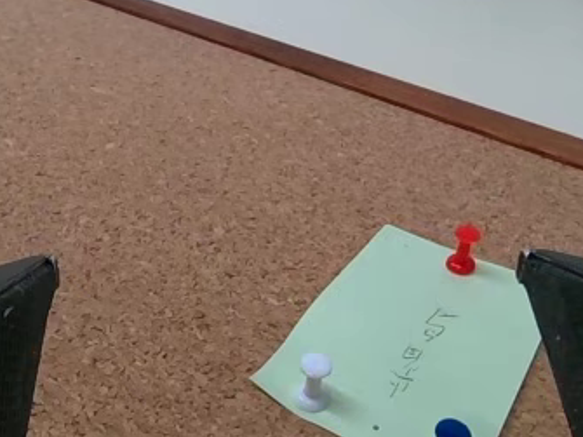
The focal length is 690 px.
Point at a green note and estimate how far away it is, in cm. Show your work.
Location: (425, 343)
Edge pixels: (318, 296), (512, 401)
Size in pixels = sqrt((512 - 318)**2 + (401 - 296)**2) = 221 px
Actual size ~ 5.2 cm
Depth = focal length * actual size / size in pixels = 690 * 5.2 / 221 = 16.2 cm
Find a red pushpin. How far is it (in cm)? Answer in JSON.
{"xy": [460, 262], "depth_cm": 18.8}
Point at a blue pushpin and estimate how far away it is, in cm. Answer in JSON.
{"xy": [451, 432], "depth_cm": 13.1}
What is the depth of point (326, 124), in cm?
25.6
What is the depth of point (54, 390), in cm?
15.2
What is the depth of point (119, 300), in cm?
17.7
